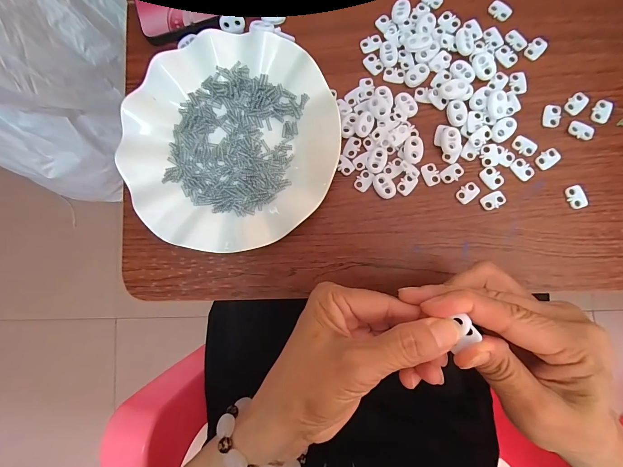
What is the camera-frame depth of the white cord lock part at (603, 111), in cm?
25.3
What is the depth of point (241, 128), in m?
0.256
